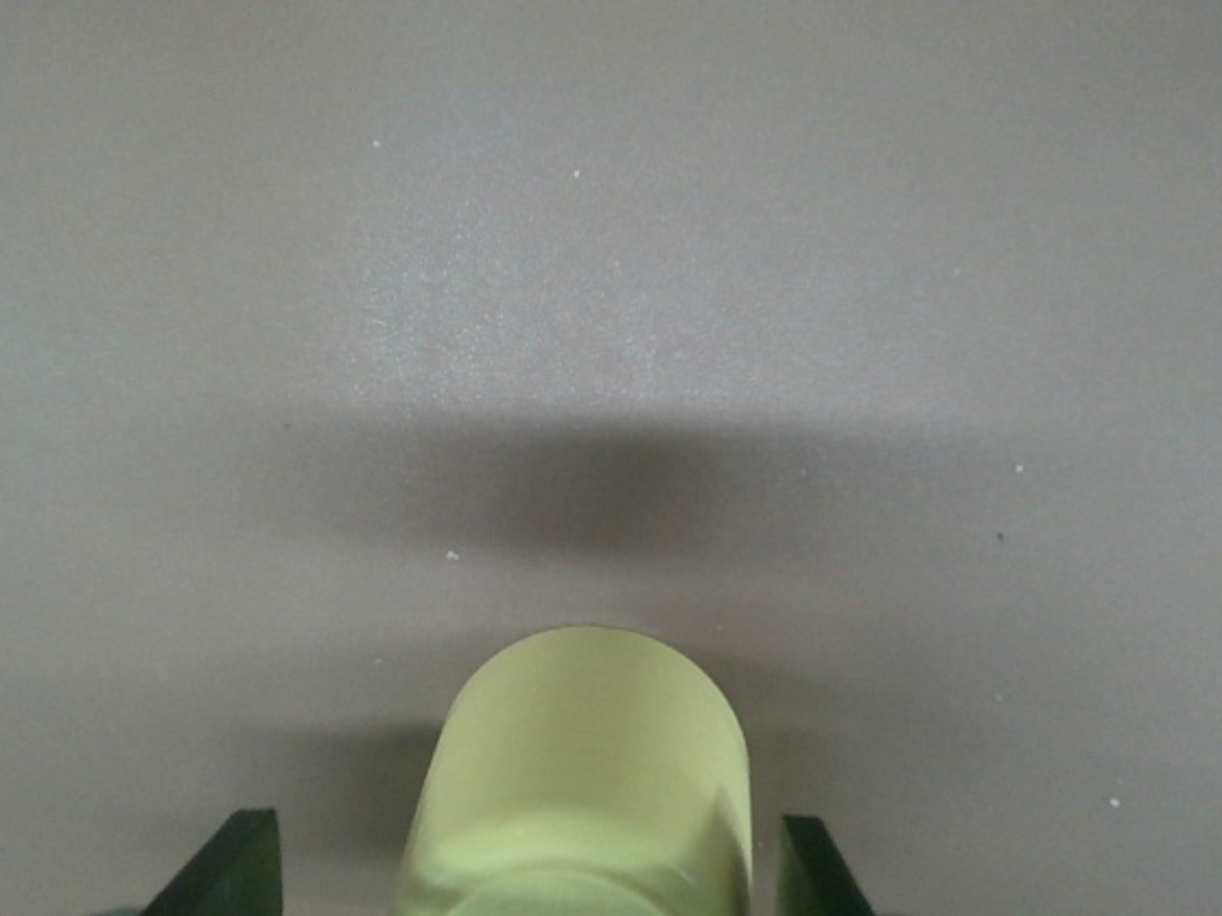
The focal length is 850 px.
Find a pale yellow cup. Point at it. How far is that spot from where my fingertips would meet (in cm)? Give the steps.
Where the fingertips would meet: pixel (537, 836), depth: about 16.4 cm
Pale yellow cup: pixel (571, 912), depth: about 11.9 cm
Forward = object depth - fingertip depth = 11.9 - 16.4 = -4.5 cm
Right of the fingertips: about 0.8 cm
Down from the fingertips: about -0.5 cm
Total distance = sqrt(forward^2 + right^2 + down^2) = sqrt((-4.5)^2 + 0.8^2 + (-0.5)^2) = 4.6 cm
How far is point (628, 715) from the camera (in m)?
0.151
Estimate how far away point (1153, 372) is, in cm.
18.7
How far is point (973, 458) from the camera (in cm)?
19.1
